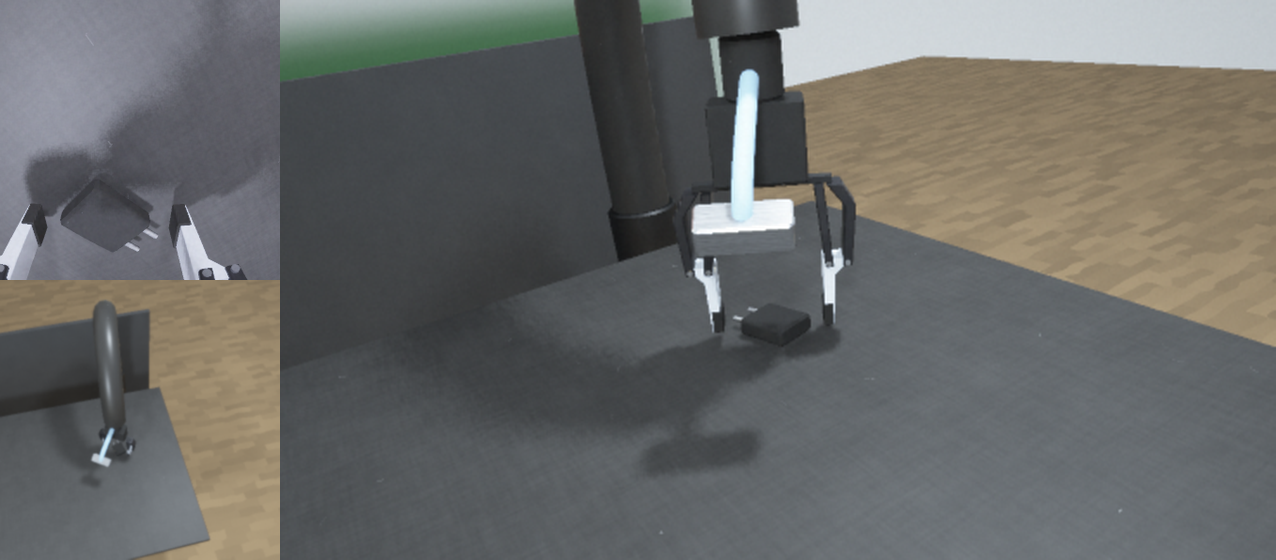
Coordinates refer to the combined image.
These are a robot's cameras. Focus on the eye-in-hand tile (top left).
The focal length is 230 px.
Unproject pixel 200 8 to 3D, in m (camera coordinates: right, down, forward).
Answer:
(0.034, -0.070, 0.110)

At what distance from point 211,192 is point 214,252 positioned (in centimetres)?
7.7

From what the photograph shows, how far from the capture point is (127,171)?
0.145 m

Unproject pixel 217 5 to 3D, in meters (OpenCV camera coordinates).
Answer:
(0.044, -0.074, 0.109)

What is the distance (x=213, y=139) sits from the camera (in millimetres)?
143

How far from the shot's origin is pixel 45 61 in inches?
4.40

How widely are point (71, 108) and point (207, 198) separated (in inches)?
4.47

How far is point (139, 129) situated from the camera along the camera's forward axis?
13.4cm

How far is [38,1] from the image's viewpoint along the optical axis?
0.320ft

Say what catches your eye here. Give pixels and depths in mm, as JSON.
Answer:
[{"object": "plug", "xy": [106, 217], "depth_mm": 139}]

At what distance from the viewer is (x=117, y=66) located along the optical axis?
0.118 m

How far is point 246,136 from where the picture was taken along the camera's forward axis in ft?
0.478

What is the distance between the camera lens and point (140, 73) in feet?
0.398
